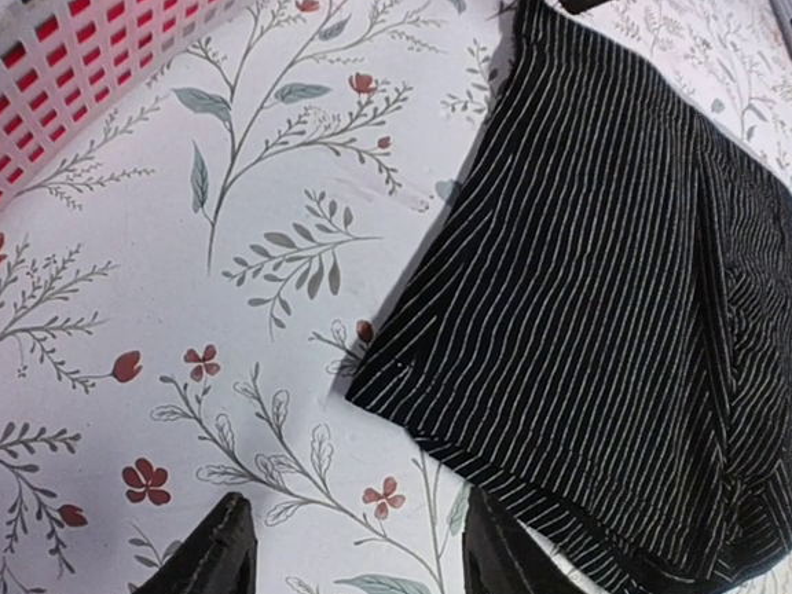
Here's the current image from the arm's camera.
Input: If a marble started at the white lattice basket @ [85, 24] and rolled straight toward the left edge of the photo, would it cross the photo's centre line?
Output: no
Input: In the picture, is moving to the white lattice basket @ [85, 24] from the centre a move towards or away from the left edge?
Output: towards
